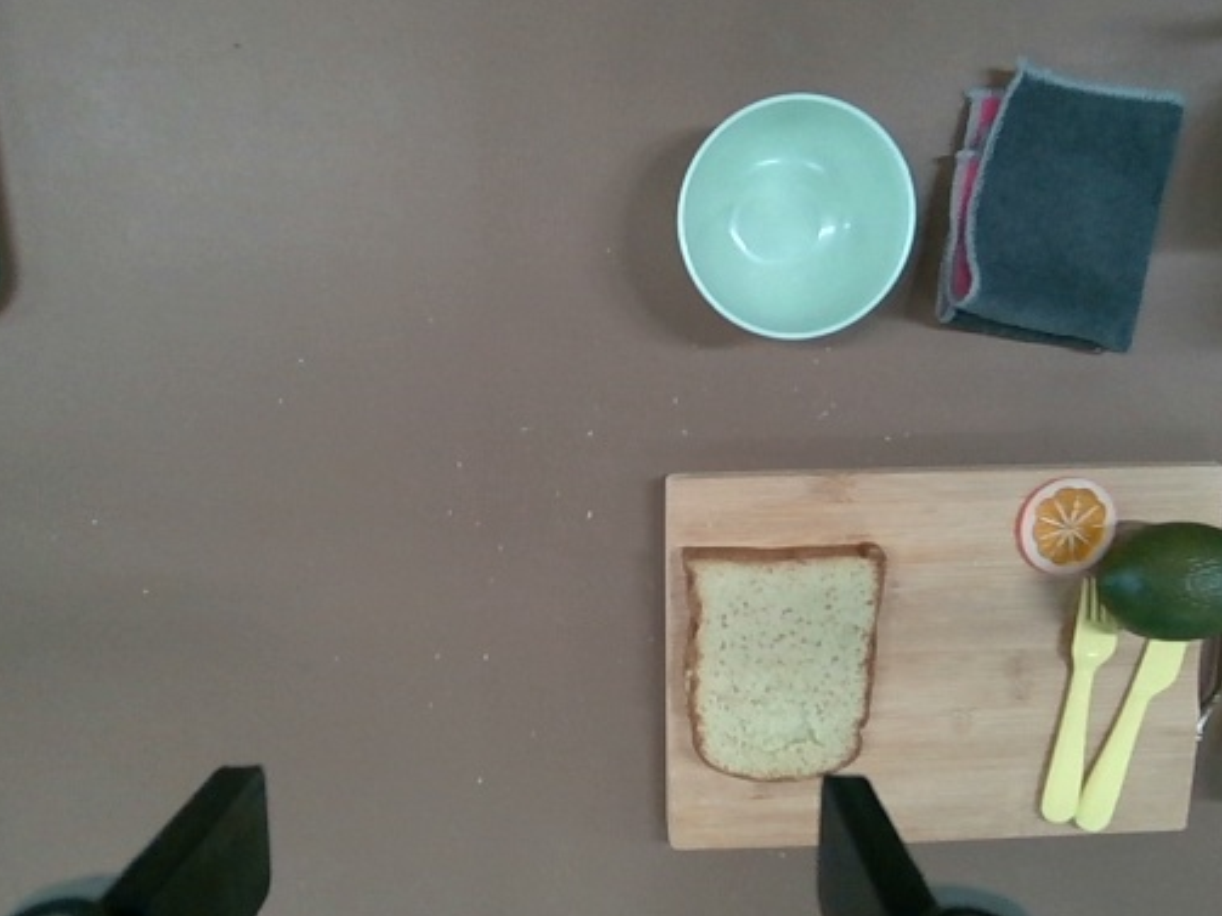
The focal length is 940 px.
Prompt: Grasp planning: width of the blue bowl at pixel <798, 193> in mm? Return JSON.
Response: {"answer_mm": 118}

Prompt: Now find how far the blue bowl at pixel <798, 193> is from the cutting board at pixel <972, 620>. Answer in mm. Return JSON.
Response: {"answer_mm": 271}

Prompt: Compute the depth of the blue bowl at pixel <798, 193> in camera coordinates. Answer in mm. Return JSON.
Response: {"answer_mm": 504}

